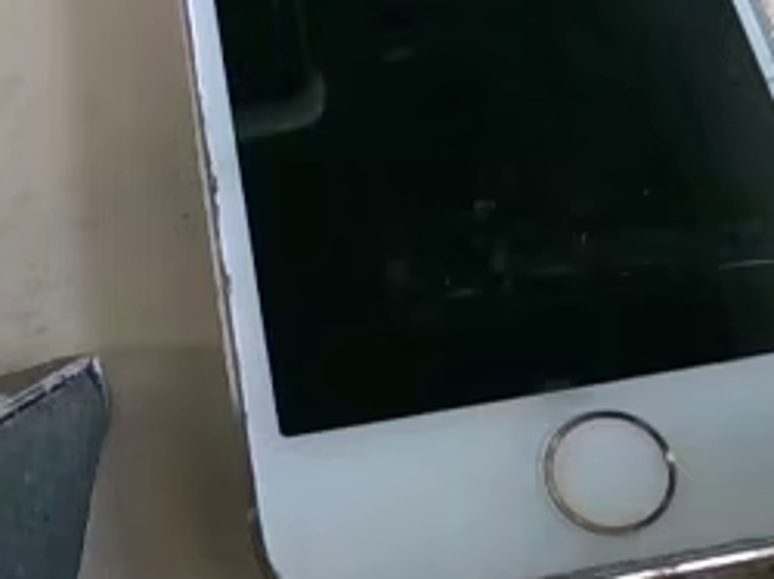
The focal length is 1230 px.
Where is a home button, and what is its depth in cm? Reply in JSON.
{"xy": [611, 465], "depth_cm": 9.5}
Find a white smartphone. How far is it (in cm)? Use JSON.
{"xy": [555, 323], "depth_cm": 10.1}
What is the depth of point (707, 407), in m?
0.097
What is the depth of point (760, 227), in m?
0.106
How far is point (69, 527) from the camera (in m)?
0.092
